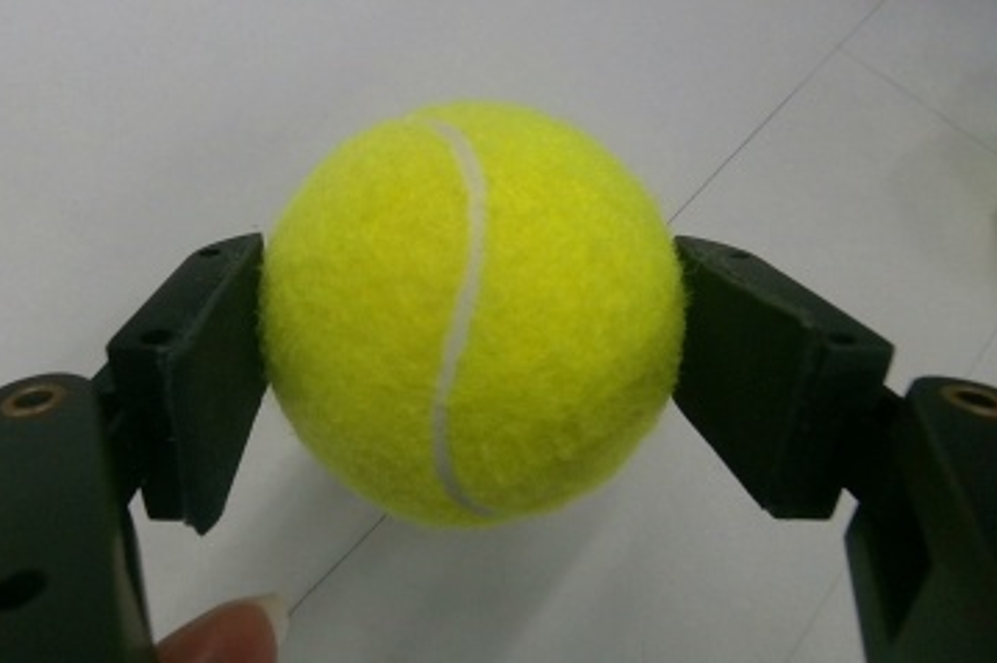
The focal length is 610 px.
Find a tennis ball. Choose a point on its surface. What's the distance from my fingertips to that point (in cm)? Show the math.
Where the fingertips would meet: at (454, 304), depth ≈ 10.8 cm
Tennis ball: at (473, 298), depth ≈ 7.5 cm
Ahead = object depth - fingertip depth = 7.5 - 10.8 = -3.3 cm
Right of the fingertips ≈ 0.1 cm
Down from the fingertips ≈ 0.1 cm
Straight-line distance = sqrt(ahead^2 + right^2 + down^2) = sqrt((-3.3)^2 + 0.1^2 + 0.1^2) = 3.3 cm
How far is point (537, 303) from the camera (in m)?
0.076
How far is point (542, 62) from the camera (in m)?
0.206
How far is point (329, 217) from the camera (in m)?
0.084
